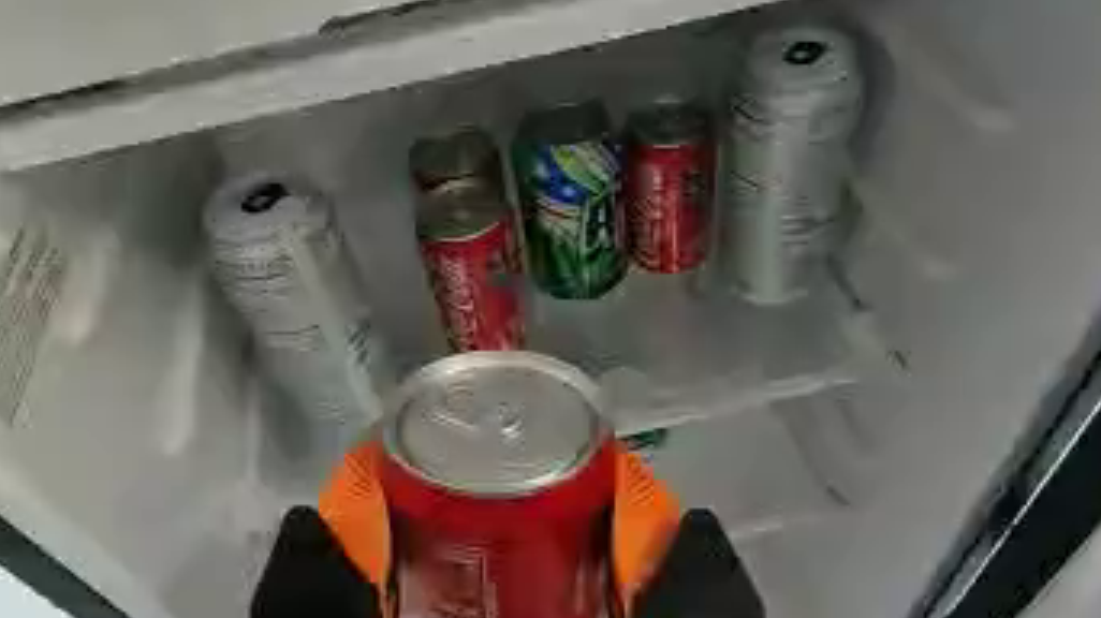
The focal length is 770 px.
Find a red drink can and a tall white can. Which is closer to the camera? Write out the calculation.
Red drink can: pixel (461, 220), depth ≈ 44.0 cm
Tall white can: pixel (799, 98), depth ≈ 38.0 cm
Depths: 38.0 < 44.0
Closer to the camera: tall white can
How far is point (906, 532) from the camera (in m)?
0.48
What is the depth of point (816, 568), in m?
0.58
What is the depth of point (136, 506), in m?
0.34
